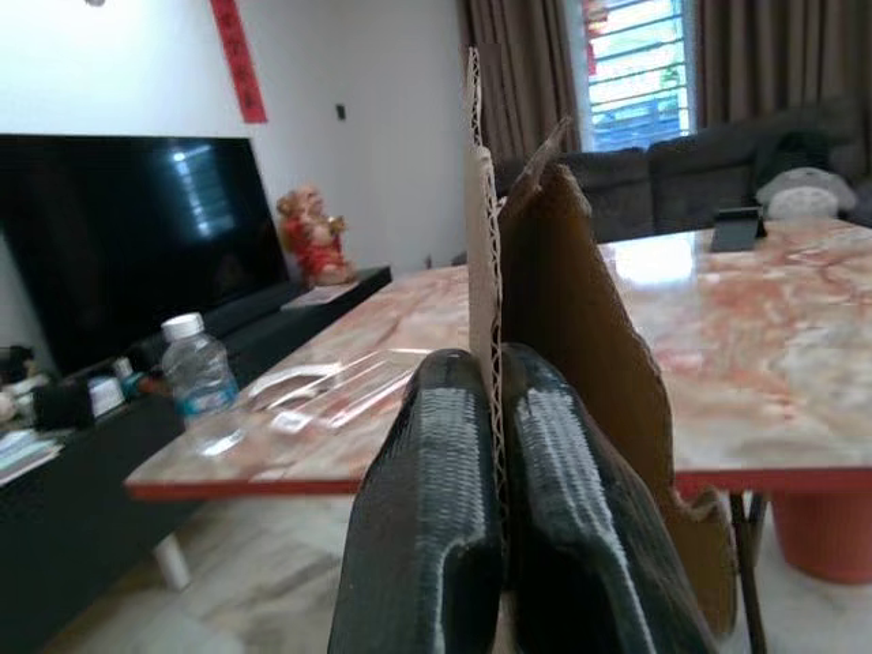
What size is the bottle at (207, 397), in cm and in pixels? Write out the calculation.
Physical span ≈ 13.3 cm
Endpoints: (178, 316), (227, 449)
Span in pixels = sqrt((227 - 178)^2 + (449 - 316)^2) = 142 px
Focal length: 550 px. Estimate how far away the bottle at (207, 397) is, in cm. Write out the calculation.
Depth = focal length * physical span / span in pixels = 550 * 13.3 / 142 = 51.5 cm
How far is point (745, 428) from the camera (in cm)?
39.1
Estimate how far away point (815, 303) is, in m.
0.592
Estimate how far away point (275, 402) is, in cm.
59.9
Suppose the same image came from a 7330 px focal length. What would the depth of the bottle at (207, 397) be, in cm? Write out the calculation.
Depth = focal length * physical span / span in pixels = 7330 * 13.3 / 142 = 686.5 cm
